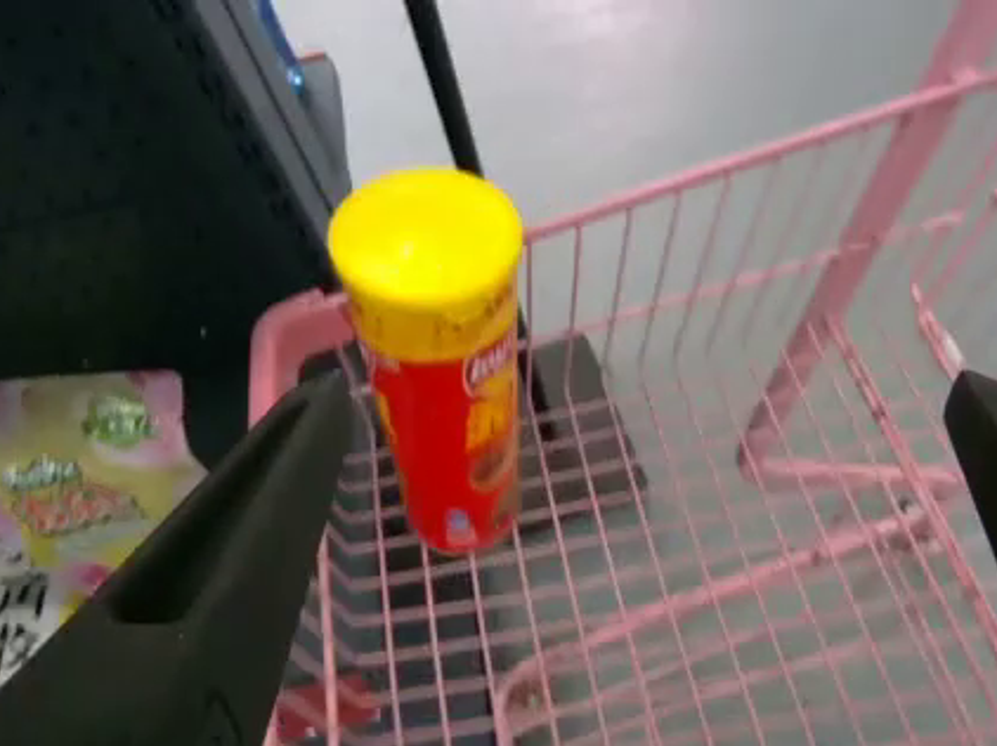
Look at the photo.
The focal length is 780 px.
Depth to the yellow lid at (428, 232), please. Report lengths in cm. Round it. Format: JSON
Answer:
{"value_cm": 27}
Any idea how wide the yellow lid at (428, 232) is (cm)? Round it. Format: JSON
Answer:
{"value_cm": 6}
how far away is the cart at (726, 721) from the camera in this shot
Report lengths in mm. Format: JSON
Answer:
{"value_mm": 918}
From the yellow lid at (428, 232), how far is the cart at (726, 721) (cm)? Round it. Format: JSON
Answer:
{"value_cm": 80}
